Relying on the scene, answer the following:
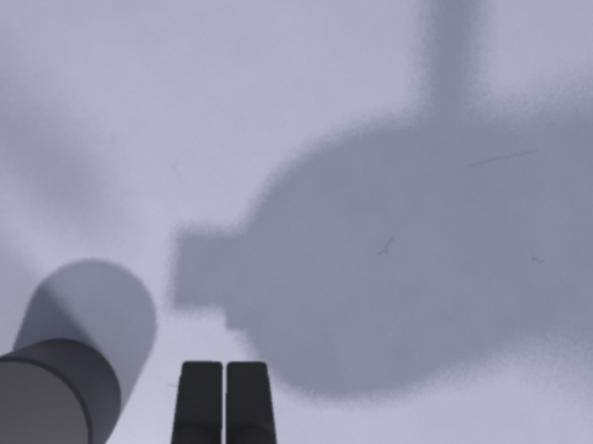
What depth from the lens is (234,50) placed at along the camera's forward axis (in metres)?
0.213

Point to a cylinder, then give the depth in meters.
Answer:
(23,430), 0.142 meters

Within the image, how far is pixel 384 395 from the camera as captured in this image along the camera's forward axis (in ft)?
0.683

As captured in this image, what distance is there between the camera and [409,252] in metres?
0.215

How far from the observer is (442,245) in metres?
0.217

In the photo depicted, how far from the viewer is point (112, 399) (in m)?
0.177

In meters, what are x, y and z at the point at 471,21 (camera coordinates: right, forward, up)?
(0.064, 0.227, 0.075)

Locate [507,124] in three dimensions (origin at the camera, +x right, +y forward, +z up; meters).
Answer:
(0.077, 0.225, 0.036)

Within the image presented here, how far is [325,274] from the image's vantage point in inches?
8.24

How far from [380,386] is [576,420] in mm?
72

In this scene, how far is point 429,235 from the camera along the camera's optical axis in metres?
0.216

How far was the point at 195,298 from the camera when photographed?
0.201 meters
